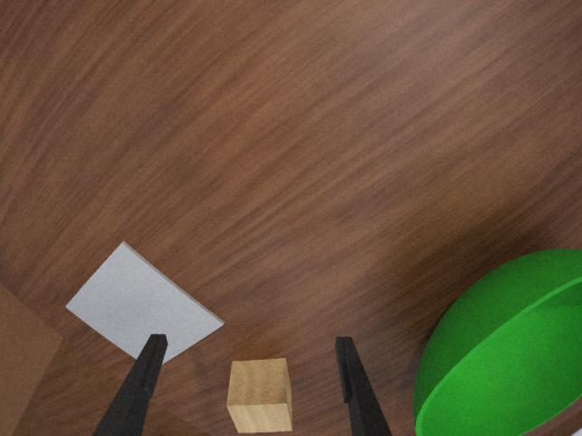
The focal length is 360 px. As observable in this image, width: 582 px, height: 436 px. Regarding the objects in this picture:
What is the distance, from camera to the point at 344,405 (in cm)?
23.1

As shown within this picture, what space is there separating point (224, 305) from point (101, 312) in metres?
0.074

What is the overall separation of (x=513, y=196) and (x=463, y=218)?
31mm

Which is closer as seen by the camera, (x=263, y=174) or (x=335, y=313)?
(x=263, y=174)

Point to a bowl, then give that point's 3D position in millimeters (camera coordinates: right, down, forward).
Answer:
[527, 349], at (166, 90, 200)

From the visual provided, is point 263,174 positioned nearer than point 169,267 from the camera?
Yes

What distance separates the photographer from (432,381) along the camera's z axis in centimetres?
13.7

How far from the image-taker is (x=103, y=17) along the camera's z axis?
0.372ft

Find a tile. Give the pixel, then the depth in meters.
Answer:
[140,306], 0.179 meters

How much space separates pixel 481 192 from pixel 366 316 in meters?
0.090

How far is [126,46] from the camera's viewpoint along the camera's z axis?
0.120 meters

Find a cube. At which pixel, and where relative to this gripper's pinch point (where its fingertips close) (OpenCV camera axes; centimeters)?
(260,396), offset (0.1, 4.6, 3.6)

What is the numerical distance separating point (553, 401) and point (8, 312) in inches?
66.89

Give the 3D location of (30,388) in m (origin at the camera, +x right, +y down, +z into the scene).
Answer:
(-1.025, 0.687, 1.036)

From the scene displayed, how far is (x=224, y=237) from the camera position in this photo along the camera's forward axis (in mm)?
162

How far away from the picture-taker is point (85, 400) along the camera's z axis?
177.9 centimetres

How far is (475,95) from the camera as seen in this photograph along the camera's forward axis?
13.5 cm

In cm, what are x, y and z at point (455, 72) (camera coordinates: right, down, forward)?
(6.9, -6.0, 13.0)

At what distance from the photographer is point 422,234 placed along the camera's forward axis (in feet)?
0.543
